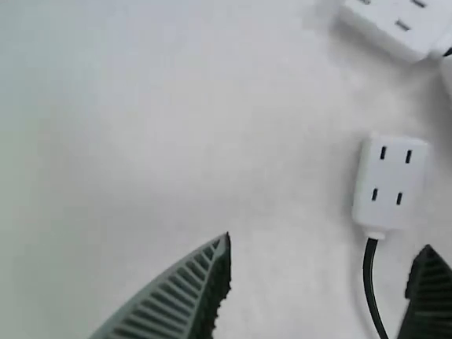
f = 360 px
how wide would u say the corded outlet is
a: 0.031 m b: 0.017 m
Answer:
a
What's the span of the corded outlet along its longest direction?
a: 0.049 m b: 0.029 m
Answer:
a
Please tell me the depth of the corded outlet as seen from the camera.
a: 0.175 m b: 0.326 m
Answer:
a
